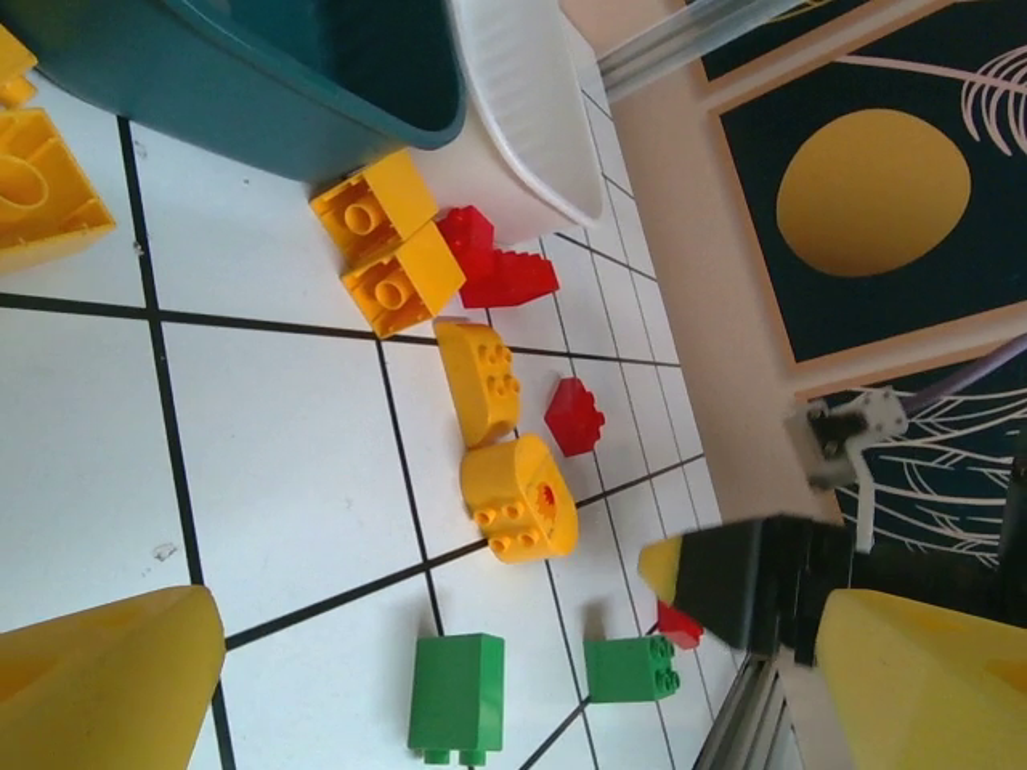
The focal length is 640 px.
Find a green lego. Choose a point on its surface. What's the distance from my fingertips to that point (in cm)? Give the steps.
Where the fingertips would meet: at (520, 619), depth ≈ 9.4 cm
Green lego: at (458, 669), depth ≈ 23.2 cm
Ahead = object depth - fingertip depth = 23.2 - 9.4 = 13.8 cm
Right of the fingertips ≈ -2.1 cm
Down from the fingertips ≈ 6.9 cm
Total distance = sqrt(ahead^2 + right^2 + down^2) = sqrt(13.8^2 + (-2.1)^2 + 6.9^2) = 15.6 cm
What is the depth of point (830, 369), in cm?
68.3
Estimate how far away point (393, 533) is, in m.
0.25
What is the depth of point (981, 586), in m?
0.27
